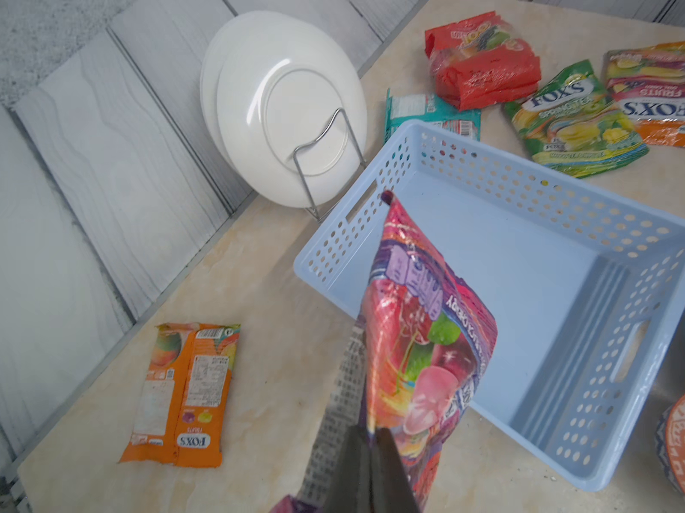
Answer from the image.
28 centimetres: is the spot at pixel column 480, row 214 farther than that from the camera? Yep
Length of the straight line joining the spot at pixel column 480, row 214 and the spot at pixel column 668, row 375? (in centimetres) Around 24.9 centimetres.
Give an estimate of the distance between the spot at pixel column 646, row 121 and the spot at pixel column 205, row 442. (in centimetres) Approximately 69.4 centimetres.
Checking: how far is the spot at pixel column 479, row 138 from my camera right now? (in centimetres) Looks like 44.1 centimetres.
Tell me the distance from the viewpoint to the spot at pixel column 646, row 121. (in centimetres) It's 37.6 centimetres away.
